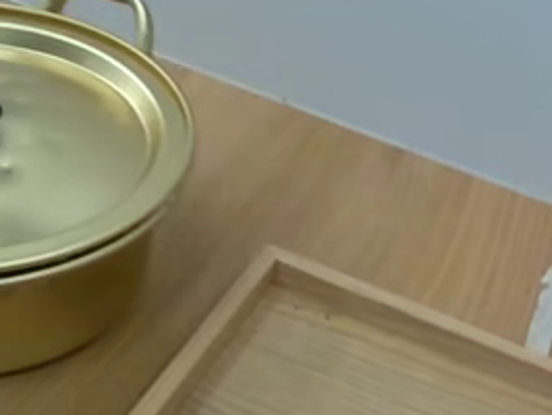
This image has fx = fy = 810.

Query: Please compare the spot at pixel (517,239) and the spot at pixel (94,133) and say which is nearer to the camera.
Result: the spot at pixel (94,133)
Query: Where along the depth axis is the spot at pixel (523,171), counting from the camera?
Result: 0.456 m
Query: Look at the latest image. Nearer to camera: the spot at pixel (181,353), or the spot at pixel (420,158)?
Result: the spot at pixel (181,353)
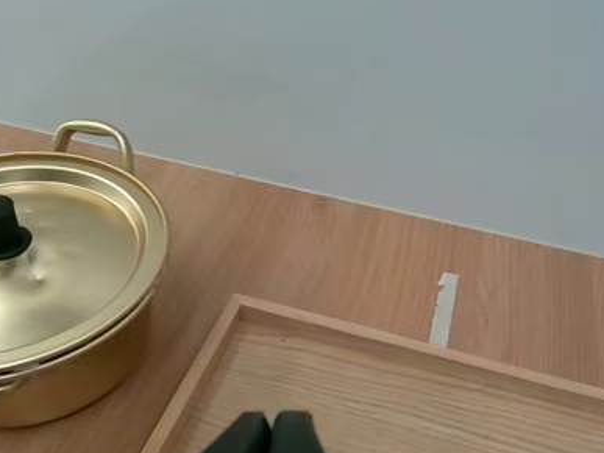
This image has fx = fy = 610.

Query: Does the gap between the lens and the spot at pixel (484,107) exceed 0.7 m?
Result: no
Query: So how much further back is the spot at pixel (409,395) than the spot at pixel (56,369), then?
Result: 0.052 m
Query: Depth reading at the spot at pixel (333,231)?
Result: 0.464 m
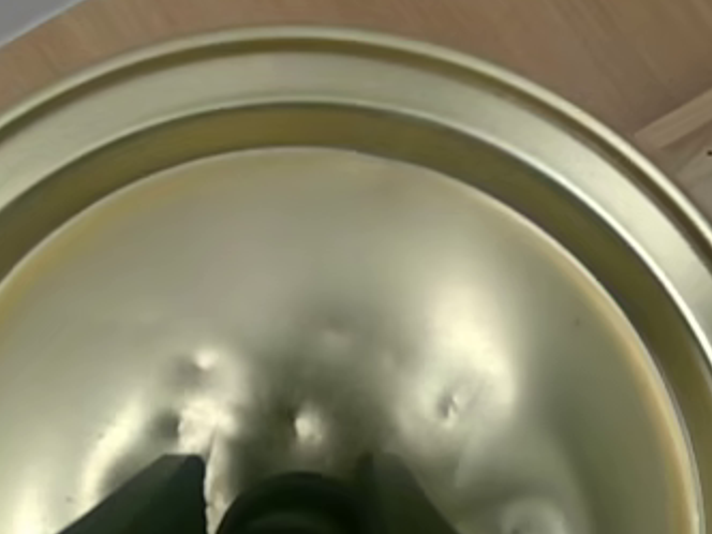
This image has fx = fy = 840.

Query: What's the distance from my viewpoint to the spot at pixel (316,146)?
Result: 0.148 m
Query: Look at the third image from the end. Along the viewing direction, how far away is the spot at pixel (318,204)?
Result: 0.430 m
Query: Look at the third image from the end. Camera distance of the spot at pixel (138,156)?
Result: 0.329 m
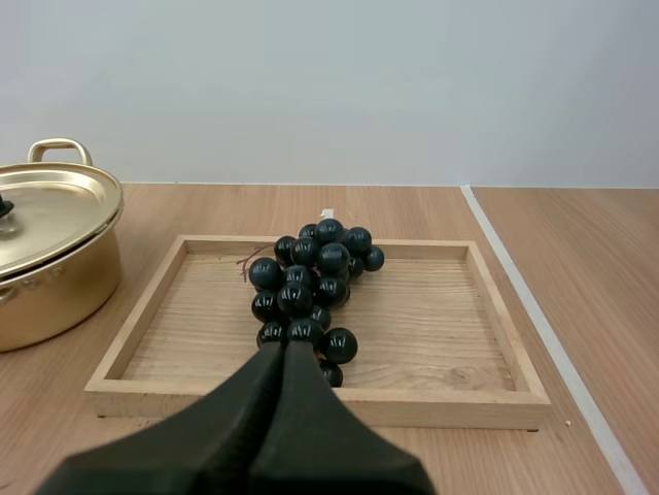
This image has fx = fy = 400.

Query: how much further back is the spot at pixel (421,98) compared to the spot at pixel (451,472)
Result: 0.216 m
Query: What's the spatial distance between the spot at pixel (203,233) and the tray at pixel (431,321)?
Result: 0.239 m
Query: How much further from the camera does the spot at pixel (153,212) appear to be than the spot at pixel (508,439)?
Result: 0.207 m
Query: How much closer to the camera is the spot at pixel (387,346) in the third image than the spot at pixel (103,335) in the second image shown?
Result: 0.146 m
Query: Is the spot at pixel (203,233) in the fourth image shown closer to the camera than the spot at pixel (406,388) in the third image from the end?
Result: no
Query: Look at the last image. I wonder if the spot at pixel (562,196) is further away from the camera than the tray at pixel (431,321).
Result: yes
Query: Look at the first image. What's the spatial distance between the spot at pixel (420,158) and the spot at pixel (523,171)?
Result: 0.061 m
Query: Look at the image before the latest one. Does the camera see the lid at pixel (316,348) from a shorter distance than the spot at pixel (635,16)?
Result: yes
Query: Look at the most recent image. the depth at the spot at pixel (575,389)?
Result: 0.252 m
